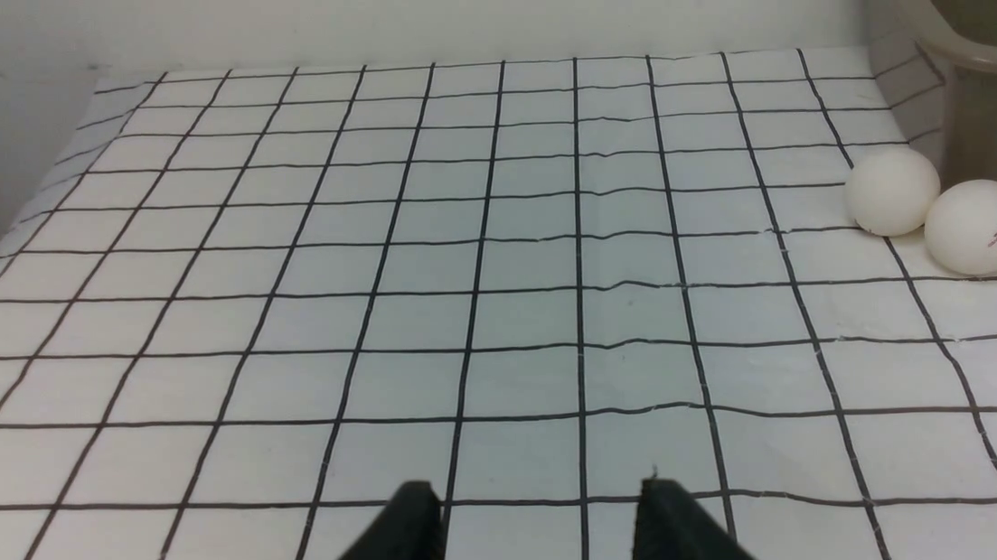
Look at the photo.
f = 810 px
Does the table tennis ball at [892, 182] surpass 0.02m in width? Yes
